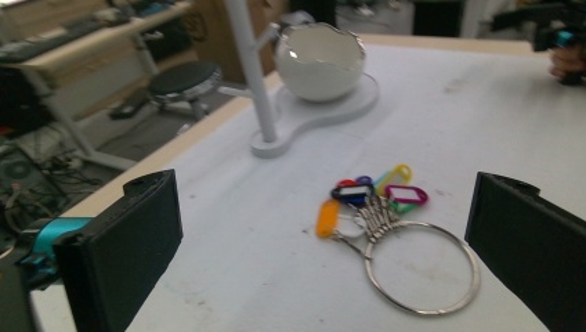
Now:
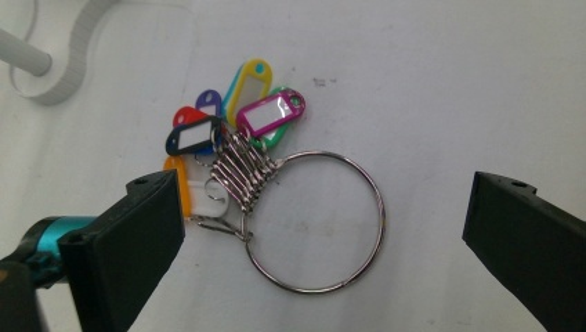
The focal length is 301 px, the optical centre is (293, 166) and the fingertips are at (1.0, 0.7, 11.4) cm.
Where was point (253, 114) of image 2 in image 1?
[396, 190]
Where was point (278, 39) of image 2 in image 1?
[417, 165]
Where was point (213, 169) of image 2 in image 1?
[359, 211]
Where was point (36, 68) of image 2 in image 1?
[268, 137]
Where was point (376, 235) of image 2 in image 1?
[468, 290]
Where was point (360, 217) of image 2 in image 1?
[457, 275]
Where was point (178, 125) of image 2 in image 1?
[341, 185]
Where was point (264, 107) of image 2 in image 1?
[403, 190]
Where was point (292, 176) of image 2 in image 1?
[409, 235]
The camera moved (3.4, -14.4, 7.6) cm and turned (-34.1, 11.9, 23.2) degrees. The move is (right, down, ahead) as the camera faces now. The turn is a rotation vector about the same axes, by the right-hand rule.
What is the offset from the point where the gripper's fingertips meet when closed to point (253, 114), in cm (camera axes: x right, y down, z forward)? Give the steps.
Same point in image 1: (396, 190)
Lens distortion: small
Corrected for the turn = (396, 190) rotated by (34.1, -11.9, -23.2) degrees = (303, -34)
Parallax in y = -34 − 114 = -148 px
Pixels from centre = -34 − 166 = -200 px
Depth = (focal length × move down − pixels from centre × move ahead) / parallax = (301 × (-14.4) − (-200) × 7.6) / (-148) = (-4334.4 − (-1520)) / (-148) = -2814.4 / (-148) = 19.0 cm
Right of the camera = (x − centre x) × depth / focal length = (253 − 293) × 19.0 / 301 = -2.5 cm
Down from the camera = (y − centre y) × depth / focal length = (114 − 166) × 19.0 / 301 = -3.3 cm
Offset = (right, down, depth) − fingertips = (-2.5, -3.3, 19.0) − (1.0, 0.7, 11.4) = (-3.5, -4.0, 7.6) cm
Between the fingers? no
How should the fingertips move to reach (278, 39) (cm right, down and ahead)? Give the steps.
Same point in image 1: (417, 165)
Lens distortion: small
Corrected for the turn = (417, 165) rotated by (34.1, -11.9, -23.2) degrees = (317, -78)
Parallax in y = -78 − 39 = -117 px
Pixels from centre = -78 − 166 = -244 px
Depth = (focal length × move down − pixels from centre × move ahead) / parallax = (301 × (-14.4) − (-244) × 7.6) / (-117) = (-4334.4 − (-1854.4)) / (-117) = -2480 / (-117) = 21.2 cm
Right of the camera = (x − centre x) × depth / focal length = (278 − 293) × 21.2 / 301 = -1.1 cm
Down from the camera = (y − centre y) × depth / focal length = (39 − 166) × 21.2 / 301 = -8.9 cm
Offset = (right, down, depth) − fingertips = (-1.1, -8.9, 21.2) − (1.0, 0.7, 11.4) = (-2.1, -9.6, 9.8) cm
Between the fingers? no
